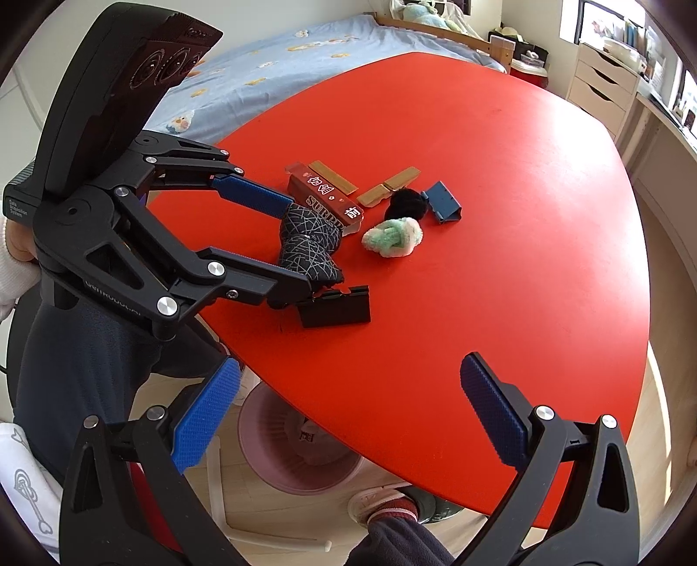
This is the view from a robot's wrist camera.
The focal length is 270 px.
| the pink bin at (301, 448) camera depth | 49.2 centimetres |
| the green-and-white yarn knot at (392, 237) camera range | 16.6 centimetres |
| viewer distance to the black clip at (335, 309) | 14.8 centimetres |
